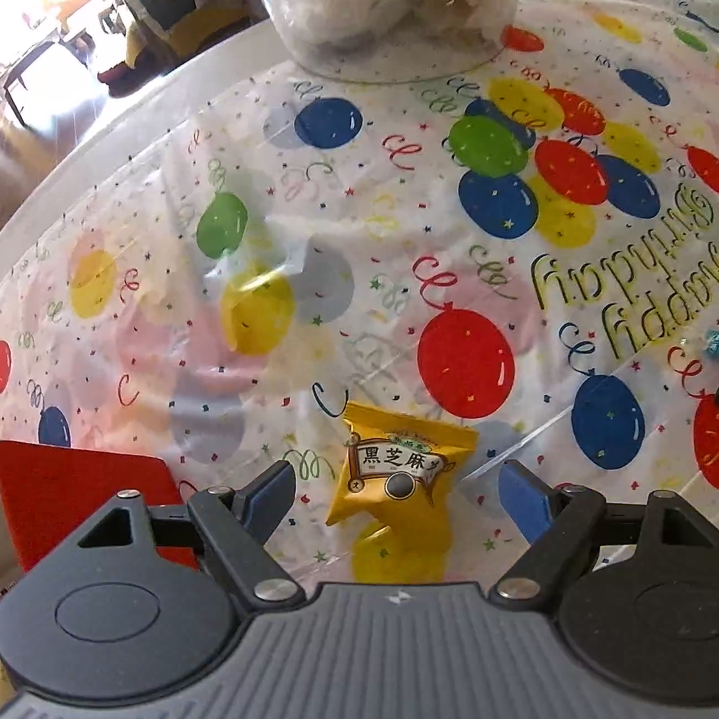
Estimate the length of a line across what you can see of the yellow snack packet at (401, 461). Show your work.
True span ≈ 4.6 cm
Endpoints: (388, 525), (412, 416)
Apparent span = sqrt((412 - 388)^2 + (525 - 416)^2) = 112 px
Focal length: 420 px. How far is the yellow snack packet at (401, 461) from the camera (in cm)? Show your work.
Distance from the camera = focal length * true span / apparent span = 420 * 4.6 / 112 = 17.2 cm
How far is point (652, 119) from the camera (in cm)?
21.8
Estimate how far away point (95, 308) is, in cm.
21.6
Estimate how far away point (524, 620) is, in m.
0.052
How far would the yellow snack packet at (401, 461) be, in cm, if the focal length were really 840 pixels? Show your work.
Distance from the camera = focal length * true span / apparent span = 840 * 4.6 / 112 = 34.5 cm
